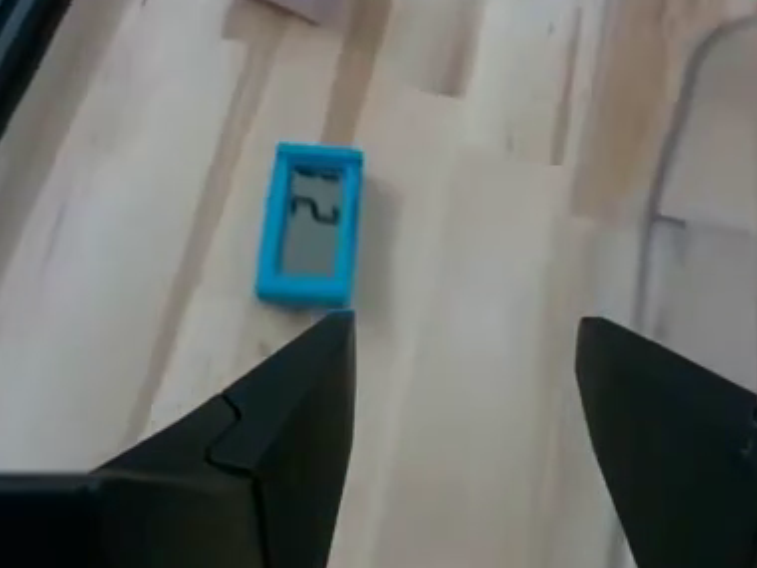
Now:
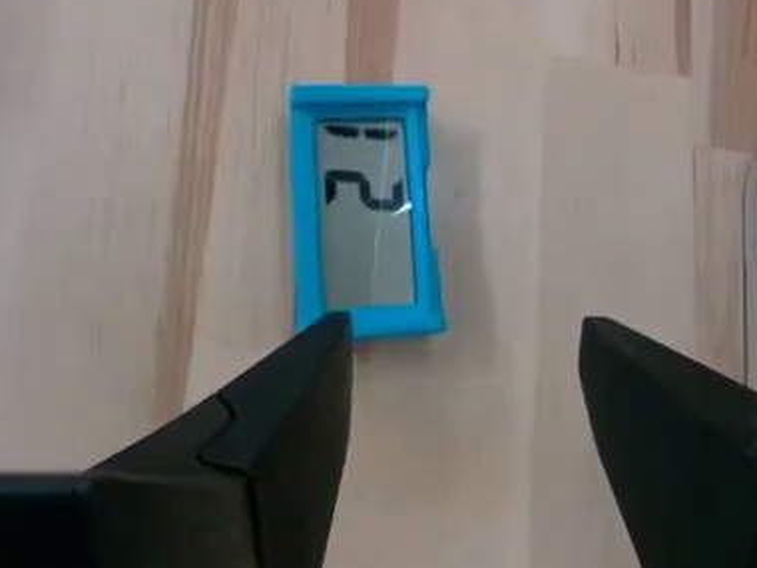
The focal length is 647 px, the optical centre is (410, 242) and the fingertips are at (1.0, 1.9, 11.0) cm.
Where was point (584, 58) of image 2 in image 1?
[484, 147]
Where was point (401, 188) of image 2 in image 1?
[338, 211]
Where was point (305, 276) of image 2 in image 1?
[267, 253]
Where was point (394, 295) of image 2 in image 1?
[323, 275]
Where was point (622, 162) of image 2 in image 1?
[502, 217]
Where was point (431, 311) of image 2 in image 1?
[345, 282]
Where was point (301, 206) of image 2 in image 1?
[272, 212]
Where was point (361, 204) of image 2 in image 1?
[311, 217]
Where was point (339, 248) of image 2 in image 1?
[293, 241]
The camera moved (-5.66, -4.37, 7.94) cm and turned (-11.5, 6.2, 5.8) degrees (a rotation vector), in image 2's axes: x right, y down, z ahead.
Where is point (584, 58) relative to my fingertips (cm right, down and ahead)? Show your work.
In image 1: (484, 147)
Lens distortion: small
Corrected for the turn = (484, 147) rotated by (11.5, -6.2, -5.8) degrees = (398, 6)
Parallax in x = 398 − 584 = -186 px
Pixels from centre = 398 − 410 = -12 px
Depth = (focal length × move right − pixels from centre × move ahead) ÷ parallax = (647 × (-5.66) − (-12) × 7.94) ÷ (-186) = (-3662.02 − (-95.28)) ÷ (-186) = -3566.74 ÷ (-186) = 19.2 cm
Right of the camera = (x − centre x) × depth ÷ focal length = (584 − 410) × 19.2 ÷ 647 = 5.2 cm
Down from the camera = (y − centre y) × depth ÷ focal length = (58 − 242) × 19.2 ÷ 647 = -5.5 cm
From the fingertips = (right, down, depth) − fingertips = (5.2, -5.5, 19.2) − (1.0, 1.9, 11.0) = (4.2, -7.4, 8.2) cm
Would the fingertips close on that exact spot? no
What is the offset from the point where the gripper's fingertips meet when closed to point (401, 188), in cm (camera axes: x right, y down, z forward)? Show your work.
In image 1: (338, 211)
Lens distortion: small
Corrected for the turn = (338, 211) rotated by (11.5, -6.2, -5.8) degrees = (253, 88)
Parallax in x = 253 − 401 = -148 px
Pixels from centre = 253 − 410 = -157 px
Depth = (focal length × move right − pixels from centre × move ahead) ÷ parallax = (647 × (-5.66) − (-157) × 7.94) ÷ (-148) = (-3662.02 − (-1246.58)) ÷ (-148) = -2415.44 ÷ (-148) = 16.3 cm
Right of the camera = (x − centre x) × depth ÷ focal length = (401 − 410) × 16.3 ÷ 647 = -0.2 cm
Down from the camera = (y − centre y) × depth ÷ focal length = (188 − 242) × 16.3 ÷ 647 = -1.4 cm
From the fingertips = (right, down, depth) − fingertips = (-0.2, -1.4, 16.3) − (1.0, 1.9, 11.0) = (-1.2, -3.3, 5.3) cm
Would the fingertips close on that exact spot? no
